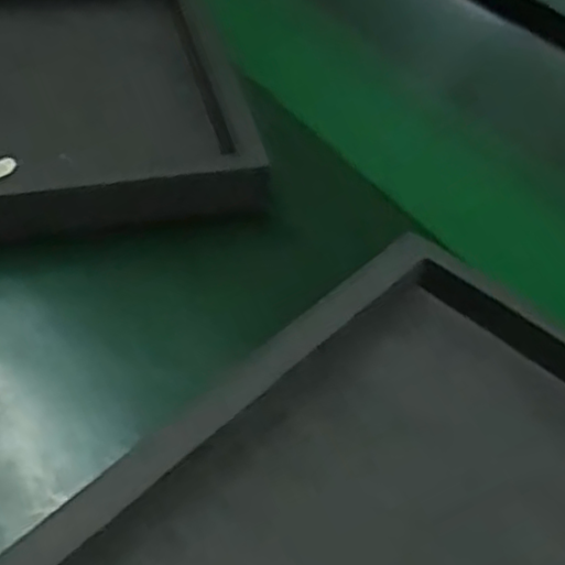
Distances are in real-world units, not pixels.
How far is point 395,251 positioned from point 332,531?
0.162 m

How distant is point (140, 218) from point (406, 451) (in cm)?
20.9

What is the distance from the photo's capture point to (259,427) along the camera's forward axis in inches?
14.76

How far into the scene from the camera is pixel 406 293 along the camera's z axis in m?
0.427

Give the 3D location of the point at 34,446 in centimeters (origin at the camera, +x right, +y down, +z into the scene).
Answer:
(-12.5, 8.3, 37.3)

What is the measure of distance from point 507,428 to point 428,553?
78 mm

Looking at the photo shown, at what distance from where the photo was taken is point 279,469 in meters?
0.371

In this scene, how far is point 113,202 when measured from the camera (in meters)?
0.461

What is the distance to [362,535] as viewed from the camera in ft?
1.203

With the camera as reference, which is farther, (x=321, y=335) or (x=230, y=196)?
(x=230, y=196)

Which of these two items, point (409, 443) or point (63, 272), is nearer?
point (409, 443)

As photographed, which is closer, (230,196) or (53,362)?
(53,362)

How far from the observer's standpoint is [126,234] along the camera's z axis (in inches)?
18.47

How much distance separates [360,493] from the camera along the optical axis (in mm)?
377

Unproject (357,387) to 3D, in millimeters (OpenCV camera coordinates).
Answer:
(36, 53, 398)

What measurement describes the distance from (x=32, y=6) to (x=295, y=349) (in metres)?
0.418

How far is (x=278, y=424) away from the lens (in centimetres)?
37.9

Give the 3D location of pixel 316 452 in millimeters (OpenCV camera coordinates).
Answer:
(15, 83, 380)

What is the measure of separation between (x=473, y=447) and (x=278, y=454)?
9.8 centimetres

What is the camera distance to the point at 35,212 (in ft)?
1.470

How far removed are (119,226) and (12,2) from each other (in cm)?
27.9
